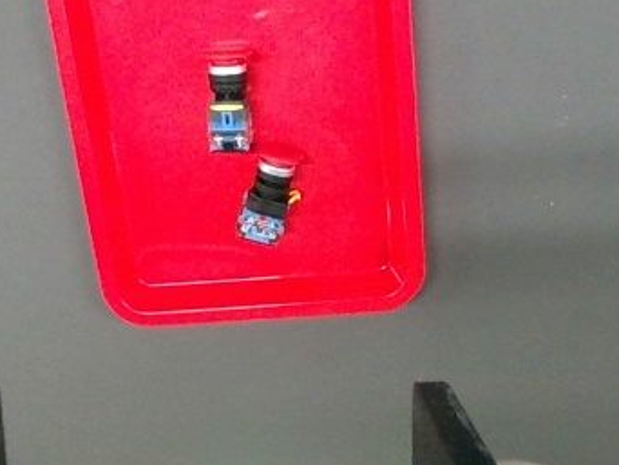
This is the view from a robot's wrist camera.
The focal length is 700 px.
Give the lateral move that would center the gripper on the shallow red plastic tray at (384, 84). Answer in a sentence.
It comes to 4.3 inches right.
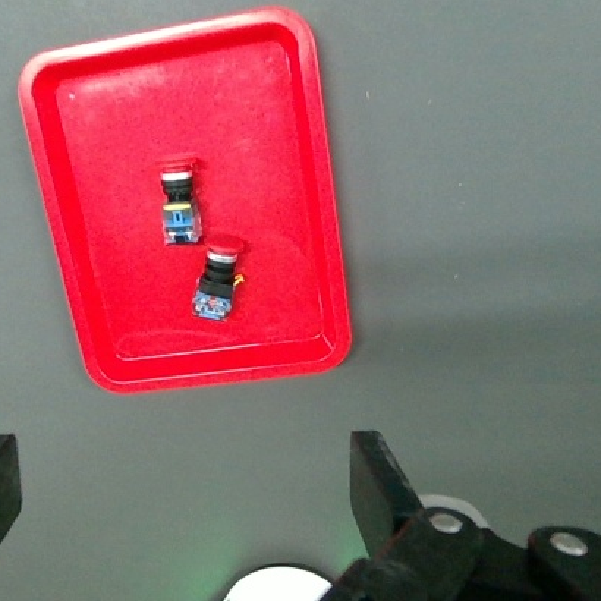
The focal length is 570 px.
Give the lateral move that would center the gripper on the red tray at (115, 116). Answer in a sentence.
It comes to 3.6 inches left.
